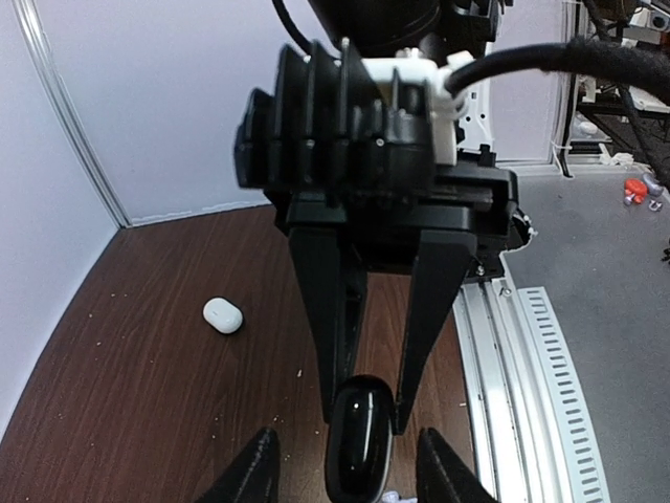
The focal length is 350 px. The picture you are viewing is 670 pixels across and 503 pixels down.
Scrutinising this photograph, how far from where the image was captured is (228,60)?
0.531 m

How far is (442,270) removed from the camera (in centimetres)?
11.5

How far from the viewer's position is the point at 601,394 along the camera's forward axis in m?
0.292

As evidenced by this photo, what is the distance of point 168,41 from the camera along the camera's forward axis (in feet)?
1.643

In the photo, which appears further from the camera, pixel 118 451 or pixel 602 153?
pixel 602 153

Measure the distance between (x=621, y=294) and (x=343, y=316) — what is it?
44.4 centimetres

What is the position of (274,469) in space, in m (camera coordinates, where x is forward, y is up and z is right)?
(0.090, -0.061, -0.020)

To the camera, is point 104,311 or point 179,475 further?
point 104,311

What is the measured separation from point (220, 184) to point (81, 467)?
588 mm

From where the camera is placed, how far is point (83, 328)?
0.505 m

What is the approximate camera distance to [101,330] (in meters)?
0.494

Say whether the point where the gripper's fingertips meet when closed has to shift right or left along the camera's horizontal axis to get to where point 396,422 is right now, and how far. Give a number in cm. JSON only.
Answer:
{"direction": "right", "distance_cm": 1.8}

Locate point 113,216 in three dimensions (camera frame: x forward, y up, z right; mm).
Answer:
(750, 115, -576)

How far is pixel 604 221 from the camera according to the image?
18.68 inches

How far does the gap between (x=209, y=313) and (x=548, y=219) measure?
1.741 feet

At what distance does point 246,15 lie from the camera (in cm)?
47.7

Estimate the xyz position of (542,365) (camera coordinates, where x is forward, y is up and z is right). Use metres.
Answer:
(0.336, -0.113, 0.219)

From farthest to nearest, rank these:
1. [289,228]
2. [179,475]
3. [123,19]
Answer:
[123,19]
[179,475]
[289,228]

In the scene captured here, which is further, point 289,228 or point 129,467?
point 129,467

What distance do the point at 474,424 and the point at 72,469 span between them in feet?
1.637

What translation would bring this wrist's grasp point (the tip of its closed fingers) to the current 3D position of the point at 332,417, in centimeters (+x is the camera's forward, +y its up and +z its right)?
(2.5, -0.2, -0.5)

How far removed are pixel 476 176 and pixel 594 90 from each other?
112.1cm

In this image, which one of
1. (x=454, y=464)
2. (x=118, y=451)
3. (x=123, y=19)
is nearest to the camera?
(x=454, y=464)

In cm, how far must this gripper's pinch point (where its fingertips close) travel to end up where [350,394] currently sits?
2.5

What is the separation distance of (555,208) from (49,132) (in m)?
1.007

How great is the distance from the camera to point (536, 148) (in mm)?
611

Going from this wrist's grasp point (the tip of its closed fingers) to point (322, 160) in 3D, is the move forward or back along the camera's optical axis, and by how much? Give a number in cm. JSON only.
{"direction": "back", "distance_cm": 4.3}
